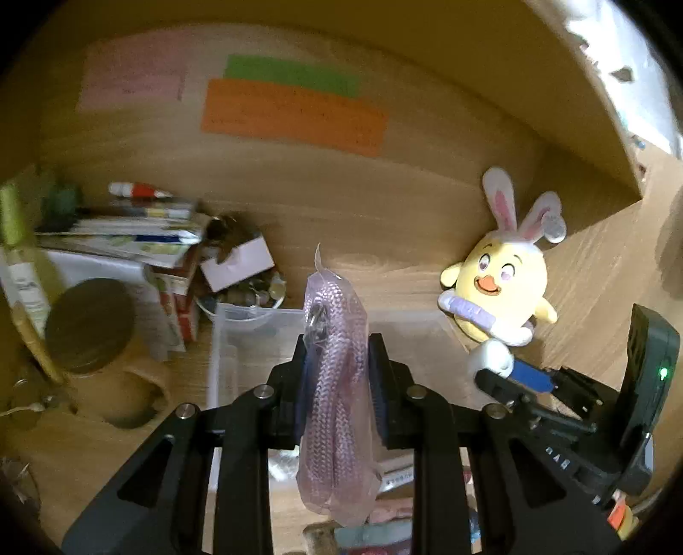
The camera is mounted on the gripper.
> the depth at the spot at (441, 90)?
Somewhere near 25.3 centimetres.
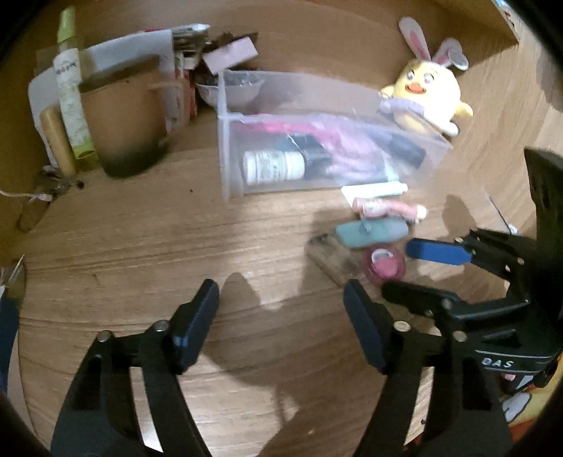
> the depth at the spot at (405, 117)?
Somewhere near 24.3 centimetres.
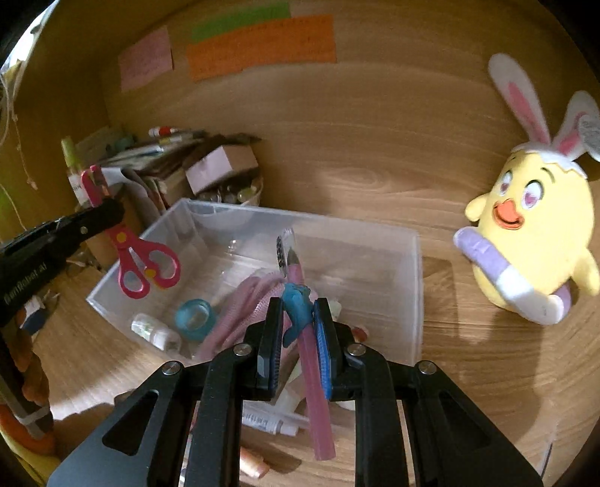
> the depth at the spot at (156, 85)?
Somewhere near 25.6 centimetres.
